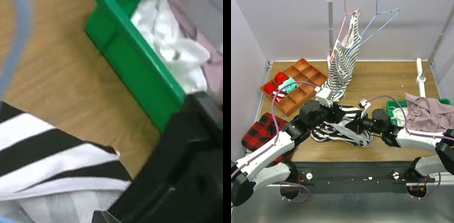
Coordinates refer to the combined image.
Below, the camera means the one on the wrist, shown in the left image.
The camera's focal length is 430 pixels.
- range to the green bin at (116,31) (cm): 44
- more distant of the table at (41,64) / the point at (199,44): point at (199,44)
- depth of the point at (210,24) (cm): 16
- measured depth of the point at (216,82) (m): 0.51
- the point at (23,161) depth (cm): 31
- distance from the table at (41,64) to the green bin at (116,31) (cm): 8
